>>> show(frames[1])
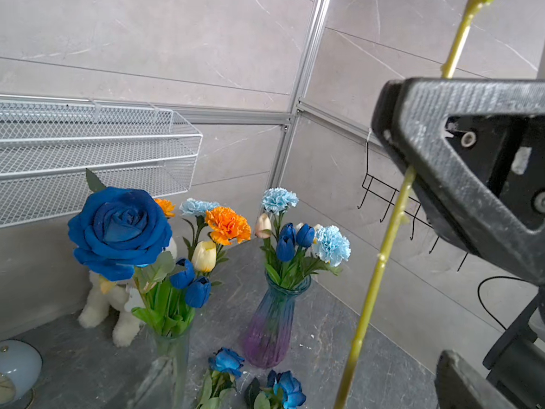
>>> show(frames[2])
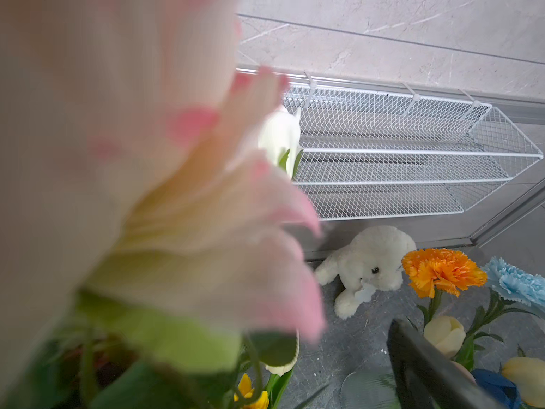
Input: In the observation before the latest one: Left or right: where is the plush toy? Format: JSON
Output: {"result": "left"}
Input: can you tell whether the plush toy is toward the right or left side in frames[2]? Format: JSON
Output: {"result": "right"}
